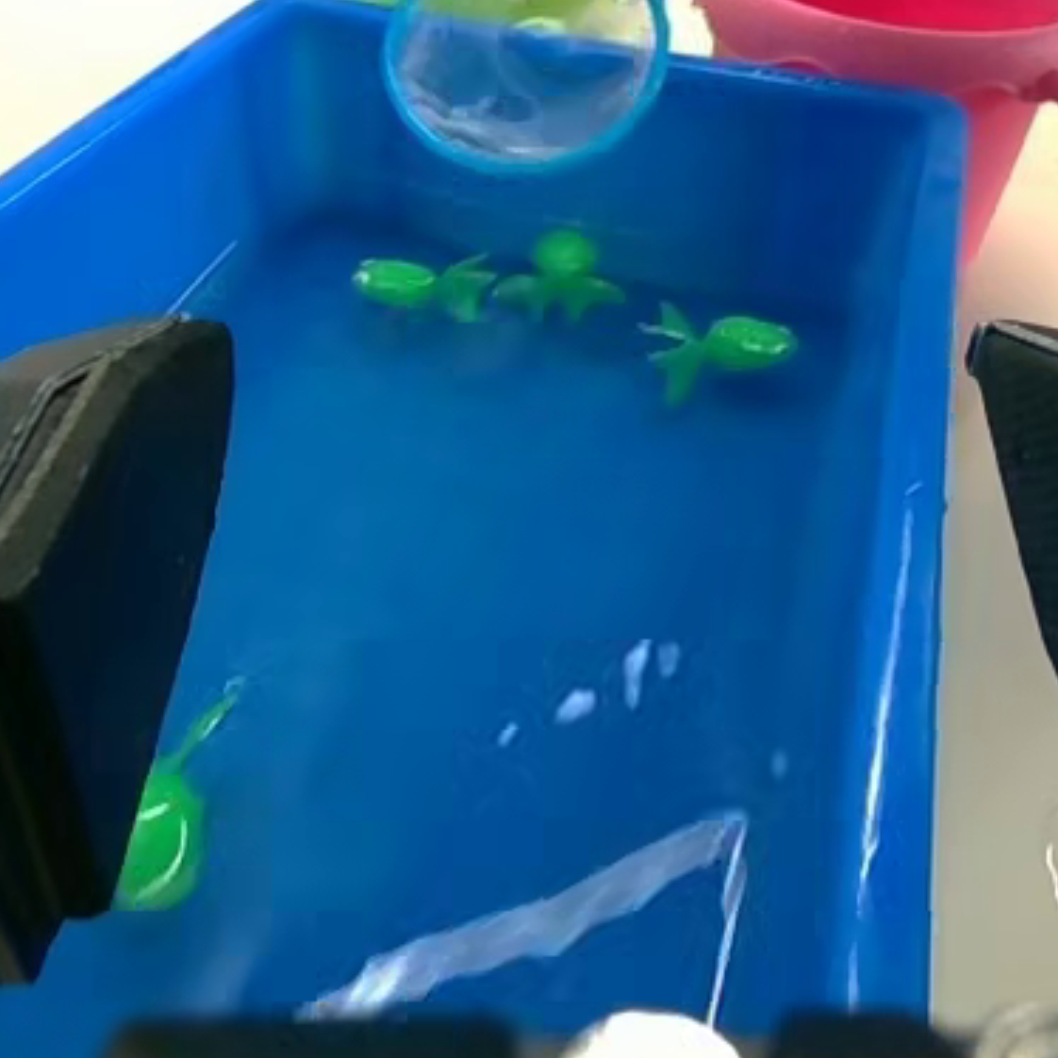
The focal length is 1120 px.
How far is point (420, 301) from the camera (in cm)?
31.4
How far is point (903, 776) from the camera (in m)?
0.126
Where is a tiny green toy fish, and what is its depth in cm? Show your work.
Location: (564, 256)
Edges: (537, 318), (595, 252)
Span in pixels = sqrt((595 - 537)**2 + (318 - 252)**2) = 88 px
Real span ~ 2.4 cm
Distance from the camera = focal length * real span / span in pixels = 1120 * 2.4 / 88 = 30.5 cm
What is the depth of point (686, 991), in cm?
17.2
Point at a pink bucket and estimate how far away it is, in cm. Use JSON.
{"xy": [960, 9], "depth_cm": 34.9}
